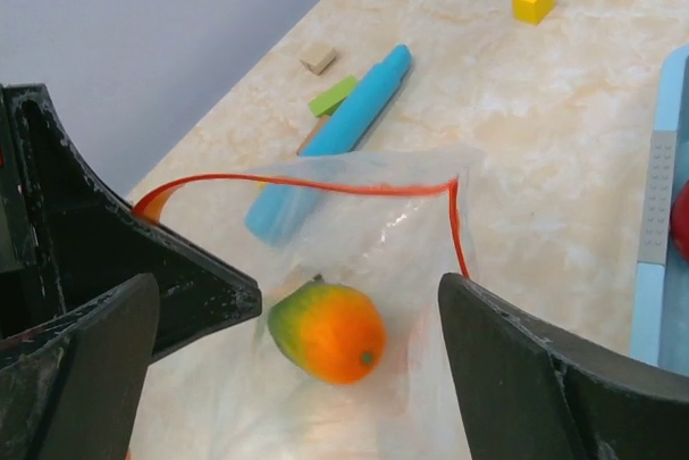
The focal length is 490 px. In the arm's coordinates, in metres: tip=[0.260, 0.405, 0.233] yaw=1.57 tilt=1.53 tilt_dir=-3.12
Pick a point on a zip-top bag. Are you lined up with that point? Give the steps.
Zip-top bag: at (376, 225)
Going straight down, the gripper lands at: (451, 441)
Gap right in the image: about -0.033 m
Gap up in the image: about 0.172 m
Image right, in the arm's axes = (cos(yaw), sin(yaw)) = (cos(1.57), sin(1.57)) = (0.001, 1.000)
Image up, in the arm's axes = (-sin(yaw), cos(yaw)) = (-1.000, 0.001)
Move = gap right * image right + gap up * image up = -0.033 * (0.001, 1.000) + 0.172 * (-1.000, 0.001) = (-0.172, -0.033) m
New position = tip + move = (0.260, 0.405) + (-0.172, -0.033) = (0.088, 0.372) m
Length of the move = sqrt((-0.172)^2 + (-0.033)^2) = 0.175 m
Lined up (within 0.02 m)? 0.175 >= 0.02, so no
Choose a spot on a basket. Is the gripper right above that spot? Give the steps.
Basket: at (660, 225)
Going straight down, the gripper lands at: (451, 441)
Gap right in the image: about 0.132 m
Gap up in the image: about 0.066 m
Image right, in the arm's axes = (cos(yaw), sin(yaw)) = (cos(1.57), sin(1.57)) = (0.001, 1.000)
Image up, in the arm's axes = (-sin(yaw), cos(yaw)) = (-1.000, 0.001)
Move = gap right * image right + gap up * image up = 0.132 * (0.001, 1.000) + 0.066 * (-1.000, 0.001) = (-0.066, 0.132) m
New position = tip + move = (0.260, 0.405) + (-0.066, 0.132) = (0.194, 0.537) m
Length of the move = sqrt((-0.066)^2 + 0.132^2) = 0.148 m
Lined up (within 0.02 m)? 0.148 >= 0.02, so no
